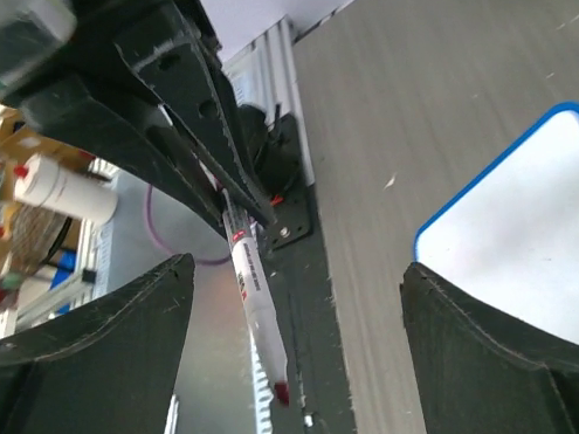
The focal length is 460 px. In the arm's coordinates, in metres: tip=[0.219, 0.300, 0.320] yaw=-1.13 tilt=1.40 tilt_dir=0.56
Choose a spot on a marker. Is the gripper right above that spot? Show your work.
Marker: at (260, 310)
Where the gripper would land: (521, 376)
Gap right in the image ≈ -0.013 m
Gap up in the image ≈ -0.014 m, after correcting for the viewing angle (in raw pixels, the point is above the landing spot)
Image right, in the arm's axes = (cos(yaw), sin(yaw)) = (cos(-1.13), sin(-1.13)) = (0.427, -0.904)
Image up, in the arm's axes = (-sin(yaw), cos(yaw)) = (0.904, 0.427)
Move = gap right · image right + gap up · image up = -0.013 · (0.427, -0.904) + (-0.014) · (0.904, 0.427) = (-0.018, 0.006) m
Target = tip + move = (0.219, 0.300) + (-0.018, 0.006) = (0.201, 0.306) m
Distance to move = √((-0.018)² + 0.006²) = 0.019 m
Lined up (within 0.02 m)? 0.019 < 0.02, so yes
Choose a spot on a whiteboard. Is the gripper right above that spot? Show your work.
Whiteboard: at (543, 240)
Where the gripper would land: (521, 376)
Gap right in the image ≈ 0.052 m
Gap up in the image ≈ 0.064 m
Image right, in the arm's axes = (cos(yaw), sin(yaw)) = (cos(-1.13), sin(-1.13)) = (0.427, -0.904)
Image up, in the arm's axes = (-sin(yaw), cos(yaw)) = (0.904, 0.427)
Move = gap right · image right + gap up · image up = 0.052 · (0.427, -0.904) + 0.064 · (0.904, 0.427) = (0.080, -0.020) m
Target = tip + move = (0.219, 0.300) + (0.080, -0.020) = (0.299, 0.280) m
Distance to move = √(0.080² + (-0.020)²) = 0.082 m
Lined up (within 0.02 m)? 0.082 ≥ 0.02, so no
